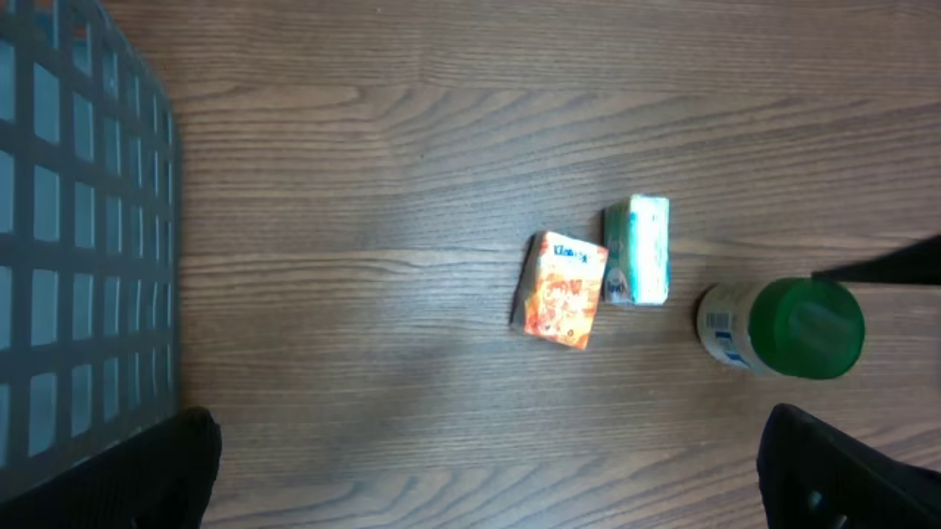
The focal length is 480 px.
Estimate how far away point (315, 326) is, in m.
0.34
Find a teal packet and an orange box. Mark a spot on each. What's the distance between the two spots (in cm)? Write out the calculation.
Teal packet: pixel (638, 215), depth ≈ 32.4 cm
Orange box: pixel (563, 274), depth ≈ 33.6 cm
Gap in the image plane ≈ 6.3 cm
Depth gap = 33.6 − 32.4 = 1.2 cm
Straight-line distance = √(gap in the image plane² + depth gap²) = √(6.3² + 1.2²) = 6.4 cm
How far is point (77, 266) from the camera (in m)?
0.19
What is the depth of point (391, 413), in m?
0.34
